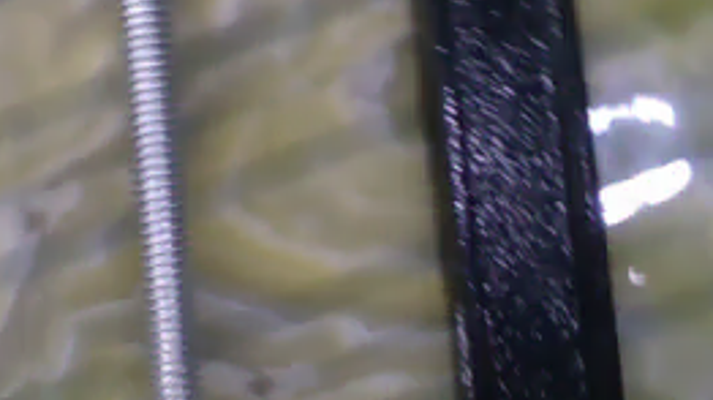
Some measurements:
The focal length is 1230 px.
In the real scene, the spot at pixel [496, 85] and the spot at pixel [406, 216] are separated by 0.04 metres, point to point.
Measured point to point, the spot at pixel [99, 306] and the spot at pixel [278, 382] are 0.06 metres apart.
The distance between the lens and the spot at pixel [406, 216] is 0.36 metres.
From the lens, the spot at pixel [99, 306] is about 0.35 metres away.
